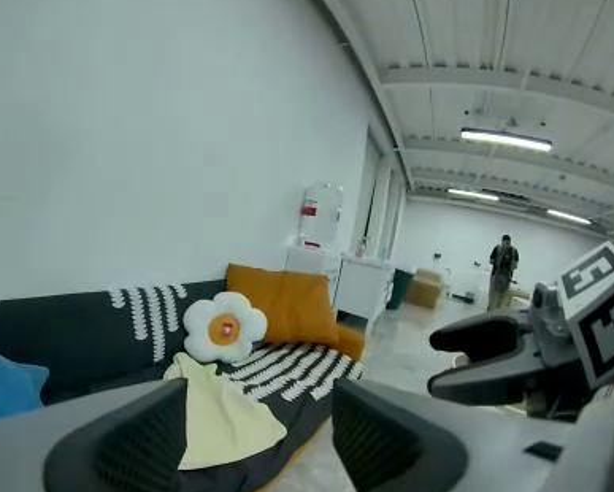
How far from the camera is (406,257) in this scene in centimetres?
569.5

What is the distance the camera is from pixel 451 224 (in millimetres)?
5394

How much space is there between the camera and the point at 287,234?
1615 millimetres

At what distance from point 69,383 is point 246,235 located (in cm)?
101.8

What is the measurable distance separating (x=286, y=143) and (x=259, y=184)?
36.1 centimetres

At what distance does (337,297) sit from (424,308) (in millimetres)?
2664

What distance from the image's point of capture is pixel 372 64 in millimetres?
2132

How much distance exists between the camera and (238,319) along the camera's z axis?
89.4 cm

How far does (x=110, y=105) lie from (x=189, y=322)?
834 millimetres

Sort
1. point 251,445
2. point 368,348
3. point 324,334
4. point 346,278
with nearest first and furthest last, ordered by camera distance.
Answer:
point 251,445 < point 324,334 < point 368,348 < point 346,278

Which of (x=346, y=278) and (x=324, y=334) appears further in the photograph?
(x=346, y=278)

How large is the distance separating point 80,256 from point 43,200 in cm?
20.7

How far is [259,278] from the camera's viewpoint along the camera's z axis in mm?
1112

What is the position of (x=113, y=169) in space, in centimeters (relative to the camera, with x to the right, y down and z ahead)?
(-60.9, -26.7, 60.4)

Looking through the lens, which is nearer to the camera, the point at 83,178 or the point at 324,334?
the point at 83,178

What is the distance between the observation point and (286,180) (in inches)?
58.84

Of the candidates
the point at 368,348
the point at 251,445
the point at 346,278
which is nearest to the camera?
the point at 251,445

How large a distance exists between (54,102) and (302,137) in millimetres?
1396

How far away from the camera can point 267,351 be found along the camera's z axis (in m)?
0.991

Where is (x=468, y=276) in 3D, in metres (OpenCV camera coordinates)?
(3.786, 0.648, 5.248)

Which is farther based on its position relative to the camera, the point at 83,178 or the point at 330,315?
the point at 330,315

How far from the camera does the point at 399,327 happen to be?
10.041 feet

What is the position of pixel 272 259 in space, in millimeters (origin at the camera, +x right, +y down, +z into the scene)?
(-217, 84, 1499)
